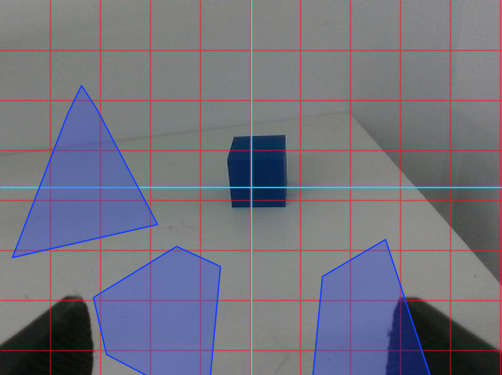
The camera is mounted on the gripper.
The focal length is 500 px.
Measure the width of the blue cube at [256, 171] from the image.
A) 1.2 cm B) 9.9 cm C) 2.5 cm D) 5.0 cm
D) 5.0 cm

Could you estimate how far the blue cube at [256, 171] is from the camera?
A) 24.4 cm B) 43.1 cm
B) 43.1 cm

